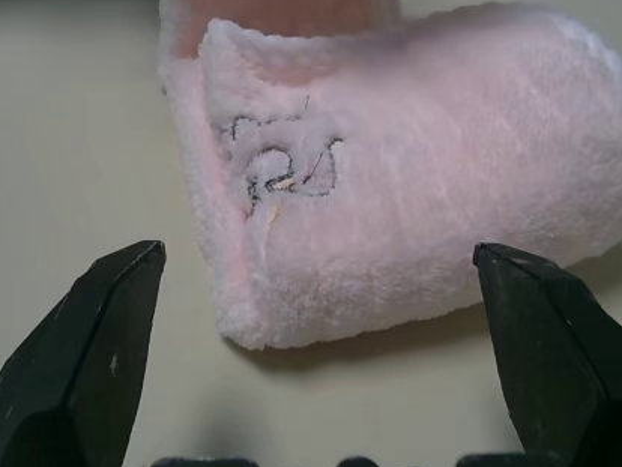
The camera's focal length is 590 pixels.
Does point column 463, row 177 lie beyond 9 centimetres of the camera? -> yes
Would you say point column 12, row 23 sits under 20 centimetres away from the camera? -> no
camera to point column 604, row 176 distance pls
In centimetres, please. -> Its depth is about 16.5 centimetres.
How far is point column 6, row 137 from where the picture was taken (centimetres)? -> It's about 22.3 centimetres away.
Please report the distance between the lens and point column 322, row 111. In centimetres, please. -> It's about 18.9 centimetres away.
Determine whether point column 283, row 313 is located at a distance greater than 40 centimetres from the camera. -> no
